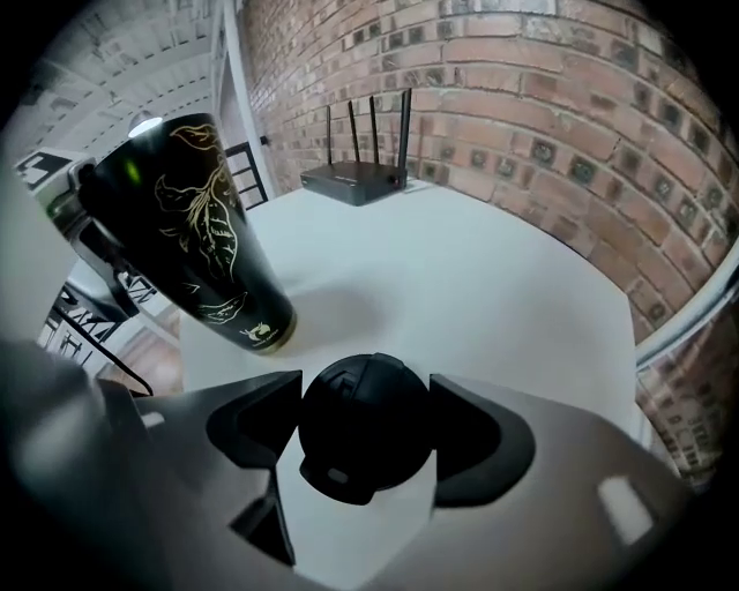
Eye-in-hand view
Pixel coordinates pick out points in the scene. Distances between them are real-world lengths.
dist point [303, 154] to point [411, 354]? approx. 113.9 centimeters
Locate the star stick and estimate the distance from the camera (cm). I can't find the star stick in this picture.
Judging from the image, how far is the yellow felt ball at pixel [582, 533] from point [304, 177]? I can't spot any yellow felt ball.
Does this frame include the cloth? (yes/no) no
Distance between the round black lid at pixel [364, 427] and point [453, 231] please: approx. 27.8 centimeters
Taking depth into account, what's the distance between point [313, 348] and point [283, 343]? approx. 3.1 centimeters
